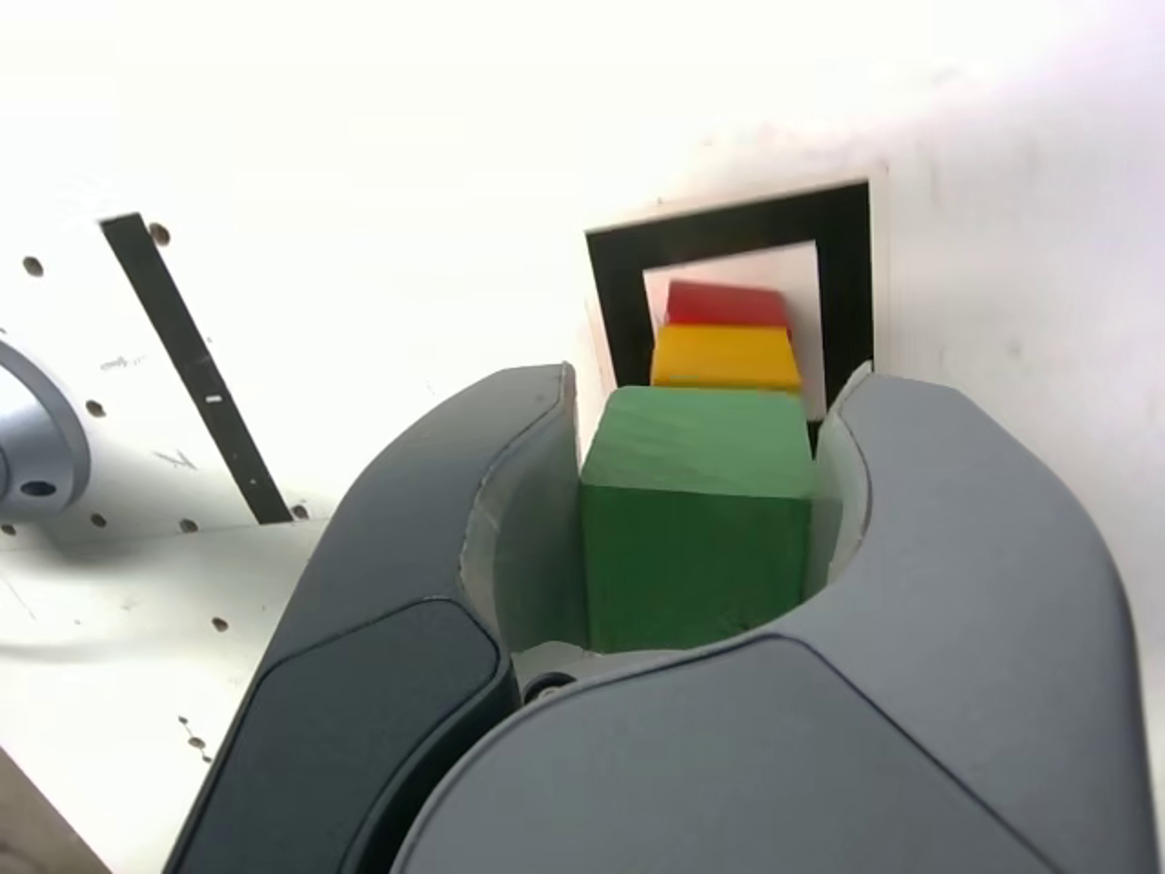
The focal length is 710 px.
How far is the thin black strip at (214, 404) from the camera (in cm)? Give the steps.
Real span ≈ 14.7 cm
Edge pixels: (117, 217), (275, 521)
Apparent span = √((275 − 117)² + (521 − 217)²) = 343 px
Distance from the camera = focal length × real span ÷ apparent span = 710 × 14.7 ÷ 343 = 30.4 cm
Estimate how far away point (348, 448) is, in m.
0.317
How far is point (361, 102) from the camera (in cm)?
24.4
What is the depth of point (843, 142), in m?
0.230
